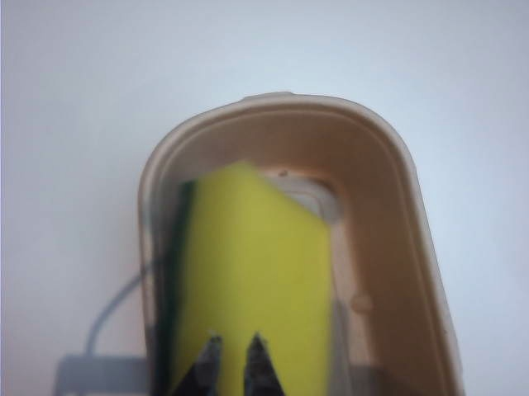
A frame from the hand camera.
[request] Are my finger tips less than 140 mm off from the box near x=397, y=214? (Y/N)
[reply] Y
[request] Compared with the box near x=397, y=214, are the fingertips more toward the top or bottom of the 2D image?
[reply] bottom
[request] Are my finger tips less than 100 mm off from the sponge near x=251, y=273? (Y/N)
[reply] Y
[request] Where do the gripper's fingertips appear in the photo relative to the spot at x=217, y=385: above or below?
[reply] above
